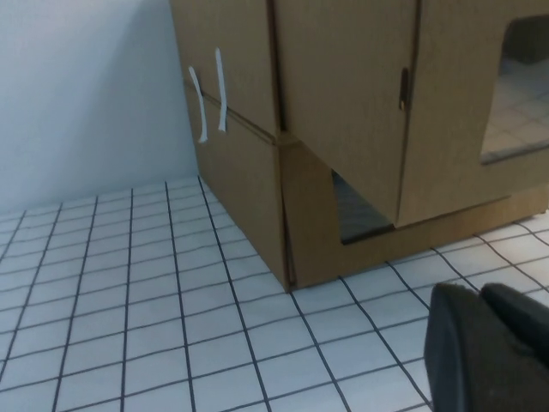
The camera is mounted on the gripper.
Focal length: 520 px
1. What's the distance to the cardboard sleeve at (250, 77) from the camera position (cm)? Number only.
42.1
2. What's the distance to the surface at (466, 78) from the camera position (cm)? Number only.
24.4
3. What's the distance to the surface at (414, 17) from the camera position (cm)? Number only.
22.0
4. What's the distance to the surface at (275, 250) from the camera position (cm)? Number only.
45.6
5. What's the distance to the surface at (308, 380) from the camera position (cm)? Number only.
36.1
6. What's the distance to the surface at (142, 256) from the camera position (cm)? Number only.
55.5
